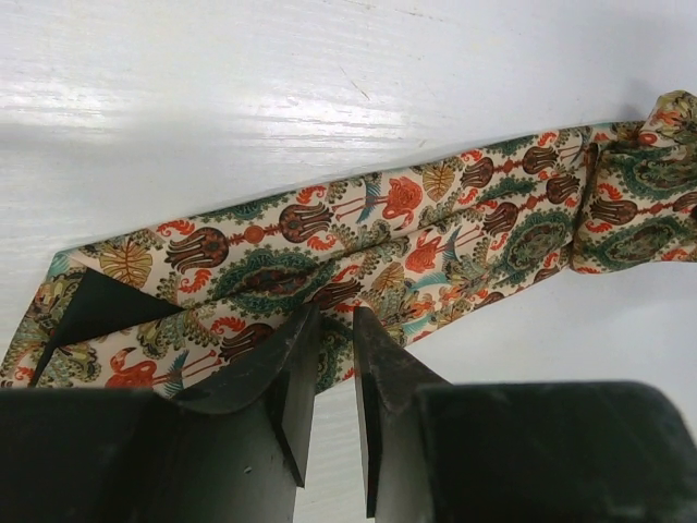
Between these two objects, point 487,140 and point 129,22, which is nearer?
point 129,22

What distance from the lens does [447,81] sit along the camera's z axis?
16.0 cm

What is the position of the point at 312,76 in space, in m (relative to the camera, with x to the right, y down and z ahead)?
(-0.013, -0.062, 0.138)

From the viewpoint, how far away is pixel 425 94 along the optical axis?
6.19 inches

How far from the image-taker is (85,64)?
0.112 metres

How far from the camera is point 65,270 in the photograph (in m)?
0.112

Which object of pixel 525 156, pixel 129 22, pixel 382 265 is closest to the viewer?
pixel 129 22

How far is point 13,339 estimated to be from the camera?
0.363 feet

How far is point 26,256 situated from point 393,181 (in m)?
0.112

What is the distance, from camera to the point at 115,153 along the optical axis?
119mm

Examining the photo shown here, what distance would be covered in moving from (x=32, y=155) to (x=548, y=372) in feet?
0.772

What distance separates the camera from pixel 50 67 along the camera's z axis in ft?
0.357

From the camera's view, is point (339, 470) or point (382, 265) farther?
point (339, 470)

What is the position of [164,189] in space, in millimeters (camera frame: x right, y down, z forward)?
(-56, -23, 126)

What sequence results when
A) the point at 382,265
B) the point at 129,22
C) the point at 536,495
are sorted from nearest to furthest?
the point at 536,495 < the point at 129,22 < the point at 382,265

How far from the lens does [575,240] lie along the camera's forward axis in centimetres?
20.2

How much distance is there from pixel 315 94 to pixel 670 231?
0.168m

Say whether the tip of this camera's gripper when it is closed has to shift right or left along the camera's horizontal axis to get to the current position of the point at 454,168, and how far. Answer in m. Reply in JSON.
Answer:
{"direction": "right", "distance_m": 0.045}

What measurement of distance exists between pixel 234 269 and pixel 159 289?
0.022 meters

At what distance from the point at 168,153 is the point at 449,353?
0.453 ft

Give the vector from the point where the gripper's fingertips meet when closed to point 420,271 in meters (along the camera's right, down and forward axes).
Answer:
(0.033, -0.015, 0.016)

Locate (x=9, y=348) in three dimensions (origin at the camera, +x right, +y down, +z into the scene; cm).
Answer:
(-9.0, 2.1, 11.1)

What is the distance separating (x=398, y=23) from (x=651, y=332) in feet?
0.782

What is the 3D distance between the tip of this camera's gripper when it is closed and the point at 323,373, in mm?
23

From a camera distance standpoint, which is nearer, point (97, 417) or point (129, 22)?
point (97, 417)

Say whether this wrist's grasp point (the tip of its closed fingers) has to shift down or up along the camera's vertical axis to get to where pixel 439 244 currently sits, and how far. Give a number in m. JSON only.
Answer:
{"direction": "up", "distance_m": 0.025}

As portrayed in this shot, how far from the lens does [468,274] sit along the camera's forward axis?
178 mm
